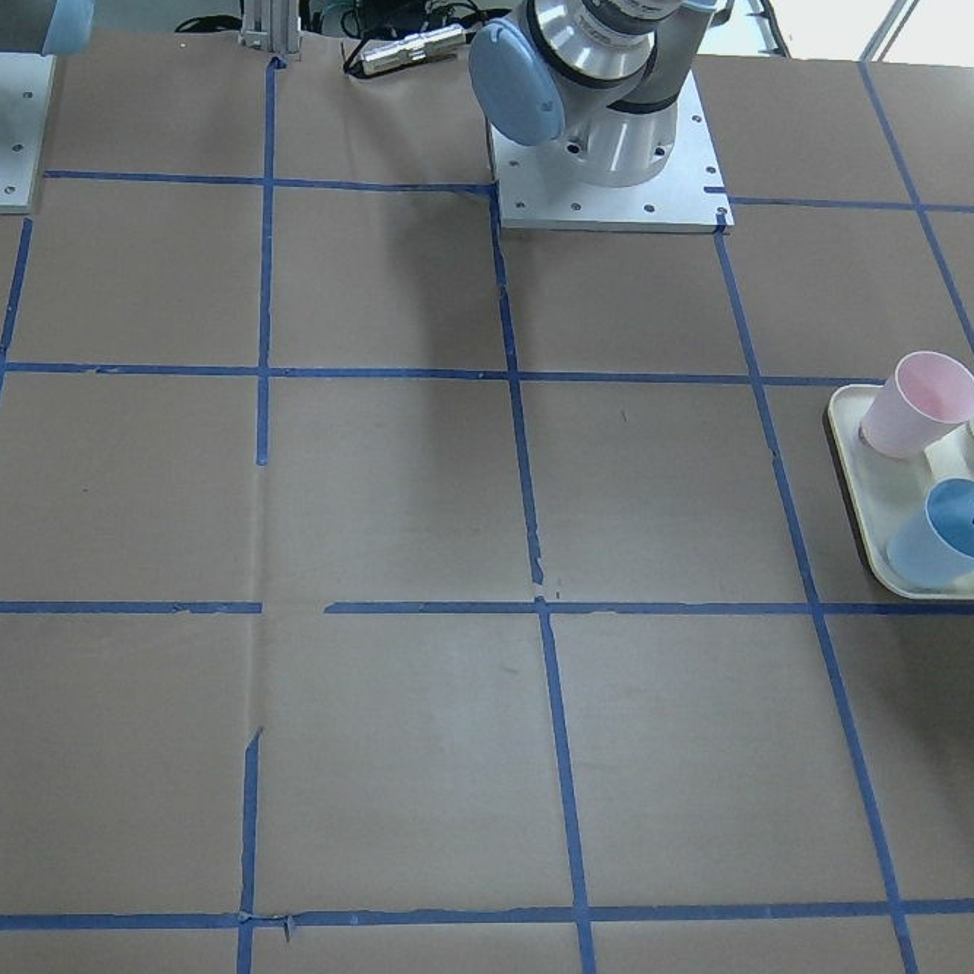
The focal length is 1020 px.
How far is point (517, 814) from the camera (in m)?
0.777
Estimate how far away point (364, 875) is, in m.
0.753
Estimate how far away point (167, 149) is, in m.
1.101
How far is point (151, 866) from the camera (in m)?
0.745
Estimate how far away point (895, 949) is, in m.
0.745
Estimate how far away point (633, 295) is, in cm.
104.0
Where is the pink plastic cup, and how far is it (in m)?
(926, 393), 0.937 m
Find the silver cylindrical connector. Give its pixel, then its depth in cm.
(409, 48), 117.9 cm
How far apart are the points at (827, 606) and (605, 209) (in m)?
0.466
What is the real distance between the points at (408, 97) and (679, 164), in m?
0.309
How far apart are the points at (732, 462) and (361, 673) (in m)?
0.404
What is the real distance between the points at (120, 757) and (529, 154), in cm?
74.5
